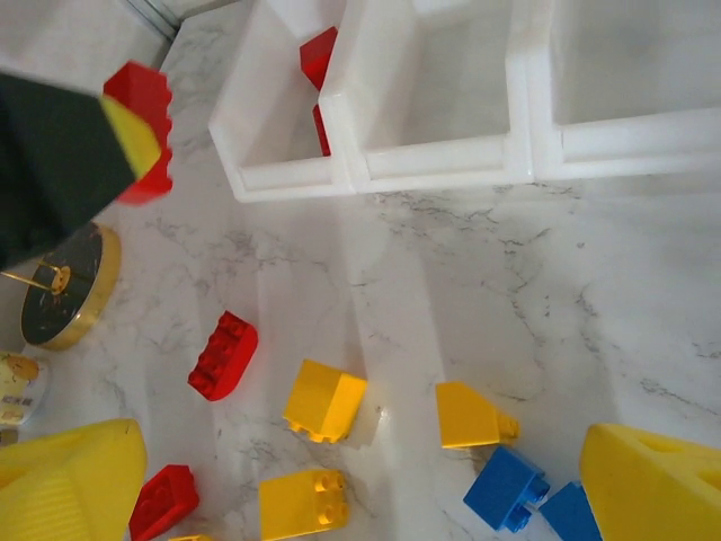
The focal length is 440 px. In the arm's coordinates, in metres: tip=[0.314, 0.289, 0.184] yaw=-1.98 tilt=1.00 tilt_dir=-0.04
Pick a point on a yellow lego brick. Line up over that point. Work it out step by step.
Yellow lego brick: at (304, 502)
Going straight down, the gripper lands at: (514, 474)
Gap right in the image ≈ -0.116 m
Gap up in the image ≈ -0.012 m
Image right, in the arm's axes = (cos(yaw), sin(yaw)) = (cos(-1.98), sin(-1.98)) = (-0.398, -0.917)
Image up, in the arm's axes = (-sin(yaw), cos(yaw)) = (0.917, -0.398)
Move = gap right · image right + gap up · image up = -0.116 · (-0.398, -0.917) + (-0.012) · (0.917, -0.398) = (0.035, 0.111) m
New position = tip + move = (0.314, 0.289) + (0.035, 0.111) = (0.349, 0.400) m
Length of the move = √(0.035² + 0.111²) = 0.116 m
Lined up before moving (within 0.02 m)? 0.116 ≥ 0.02, so no
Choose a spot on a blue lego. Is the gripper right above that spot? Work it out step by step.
Blue lego: at (509, 484)
Going straight down, the gripper lands at: (514, 474)
Gap right in the image ≈ -0.002 m
Gap up in the image ≈ -0.004 m
Image right, in the arm's axes = (cos(yaw), sin(yaw)) = (cos(-1.98), sin(-1.98)) = (-0.398, -0.917)
Image up, in the arm's axes = (-sin(yaw), cos(yaw)) = (0.917, -0.398)
Move = gap right · image right + gap up · image up = -0.002 · (-0.398, -0.917) + (-0.004) · (0.917, -0.398) = (-0.003, 0.003) m
New position = tip + move = (0.314, 0.289) + (-0.003, 0.003) = (0.311, 0.292) m
Length of the move = √((-0.003)² + 0.003²) = 0.004 m
Lined up (within 0.02 m)? 0.004 < 0.02, so yes
